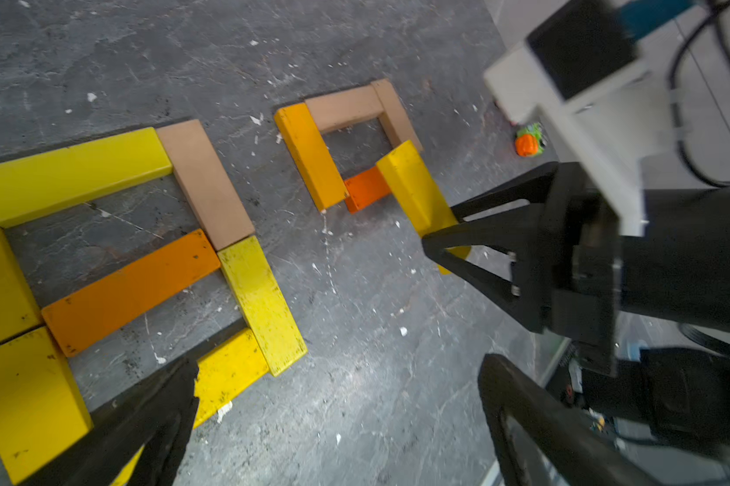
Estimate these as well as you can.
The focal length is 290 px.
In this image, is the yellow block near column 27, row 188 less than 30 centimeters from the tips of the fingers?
yep
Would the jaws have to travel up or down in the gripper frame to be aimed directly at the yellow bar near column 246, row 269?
For pointing at the yellow bar near column 246, row 269, the required vertical shift in the gripper's frame is down.
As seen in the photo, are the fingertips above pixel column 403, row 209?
Nope.
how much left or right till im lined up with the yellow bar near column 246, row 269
0.066 meters to the left, more or less.
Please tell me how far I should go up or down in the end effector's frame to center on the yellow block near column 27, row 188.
Move 0.026 meters up.
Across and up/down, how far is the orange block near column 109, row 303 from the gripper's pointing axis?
The gripper should go 0.131 meters to the left and 0.031 meters down.
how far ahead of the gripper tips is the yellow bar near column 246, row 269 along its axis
0.106 meters ahead.
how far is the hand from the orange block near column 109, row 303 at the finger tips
0.149 meters from the fingertips.
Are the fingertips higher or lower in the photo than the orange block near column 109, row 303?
In the photo, the fingertips appear lower than the orange block near column 109, row 303.
